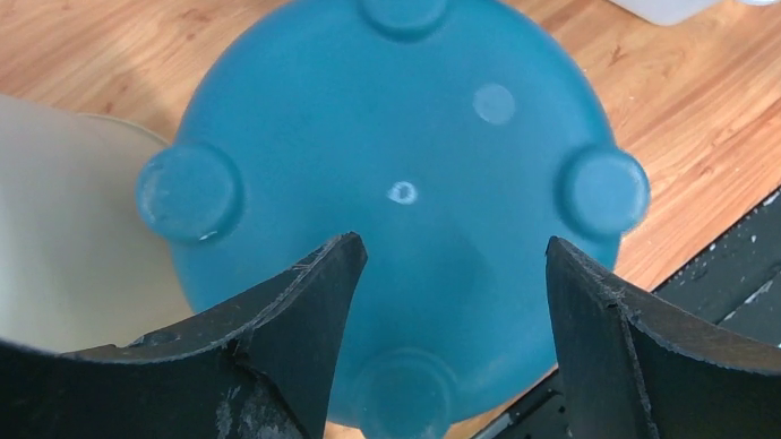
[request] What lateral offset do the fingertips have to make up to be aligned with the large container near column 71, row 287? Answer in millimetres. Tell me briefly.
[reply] Something like 199 millimetres to the left.
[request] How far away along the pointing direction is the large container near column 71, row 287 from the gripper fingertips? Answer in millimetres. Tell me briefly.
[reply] 39 millimetres ahead.
